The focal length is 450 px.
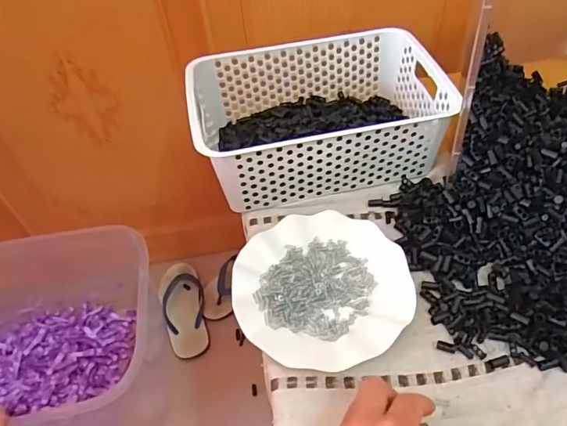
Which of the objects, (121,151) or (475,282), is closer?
(475,282)

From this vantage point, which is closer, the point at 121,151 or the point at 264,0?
the point at 264,0

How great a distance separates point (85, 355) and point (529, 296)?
2.777ft

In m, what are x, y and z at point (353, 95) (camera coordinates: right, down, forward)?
(0.105, -0.176, 0.669)

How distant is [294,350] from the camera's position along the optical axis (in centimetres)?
43.1

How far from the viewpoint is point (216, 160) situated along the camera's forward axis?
0.49 m

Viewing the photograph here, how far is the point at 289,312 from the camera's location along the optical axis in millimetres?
461

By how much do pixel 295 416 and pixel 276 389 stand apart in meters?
0.03

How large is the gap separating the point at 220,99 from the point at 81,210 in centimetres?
48.2

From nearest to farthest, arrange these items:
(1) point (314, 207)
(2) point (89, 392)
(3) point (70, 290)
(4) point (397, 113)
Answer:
(1) point (314, 207)
(4) point (397, 113)
(2) point (89, 392)
(3) point (70, 290)

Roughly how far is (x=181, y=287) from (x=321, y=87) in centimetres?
59.5

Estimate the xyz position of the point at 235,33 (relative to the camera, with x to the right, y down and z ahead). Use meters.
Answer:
(-0.075, -0.285, 0.721)

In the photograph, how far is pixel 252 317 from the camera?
1.496 ft

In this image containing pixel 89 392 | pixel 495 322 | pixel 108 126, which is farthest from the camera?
pixel 89 392

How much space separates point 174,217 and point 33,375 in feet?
1.35

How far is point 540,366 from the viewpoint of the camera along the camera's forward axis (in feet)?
1.35

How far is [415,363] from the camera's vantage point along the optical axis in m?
0.43

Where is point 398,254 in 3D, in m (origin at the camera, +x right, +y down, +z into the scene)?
(0.126, 0.046, 0.484)

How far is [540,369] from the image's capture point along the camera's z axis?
0.41m

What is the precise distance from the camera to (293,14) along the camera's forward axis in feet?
2.33

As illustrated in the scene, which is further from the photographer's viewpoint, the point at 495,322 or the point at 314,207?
the point at 314,207

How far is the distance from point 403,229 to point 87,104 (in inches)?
22.27

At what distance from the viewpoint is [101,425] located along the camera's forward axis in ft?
2.90
